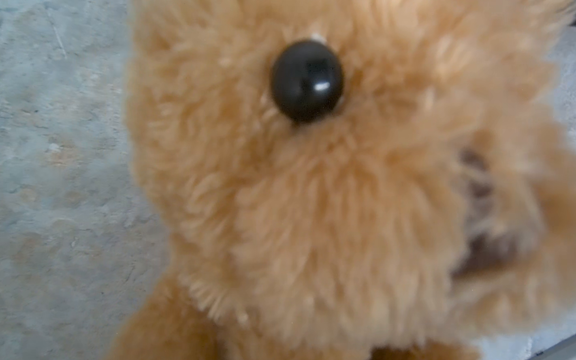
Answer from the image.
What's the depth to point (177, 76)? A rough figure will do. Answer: 0.06 meters
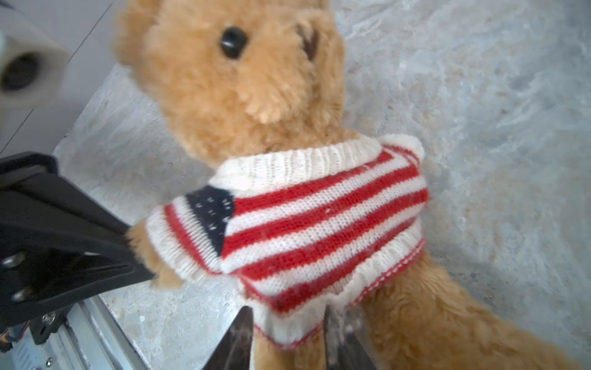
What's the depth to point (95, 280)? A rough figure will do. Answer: 0.12 meters
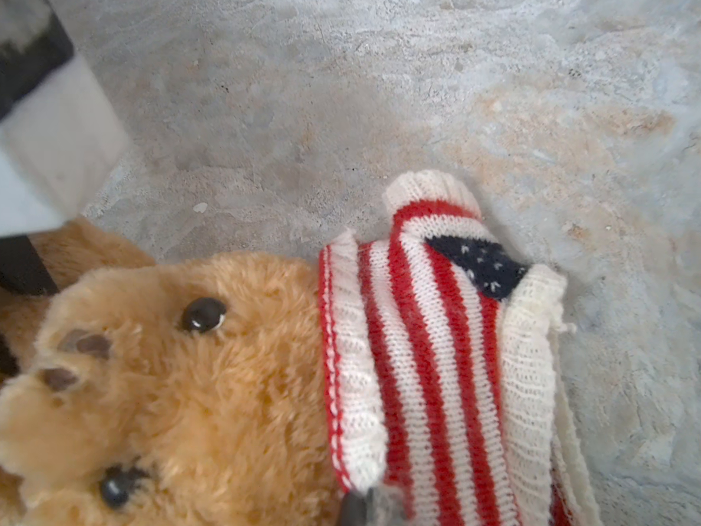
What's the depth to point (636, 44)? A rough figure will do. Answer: 0.20 meters
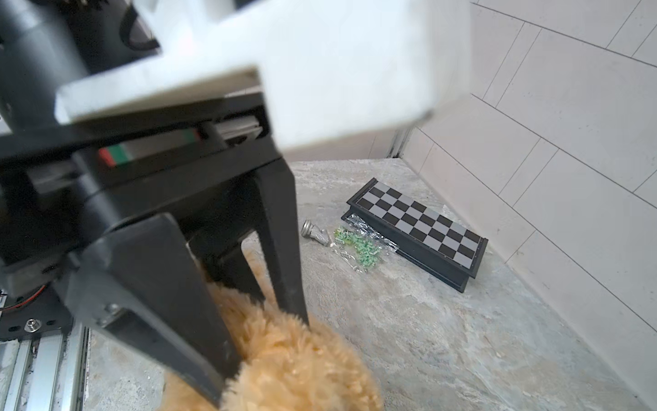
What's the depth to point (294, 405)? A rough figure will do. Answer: 0.08 meters
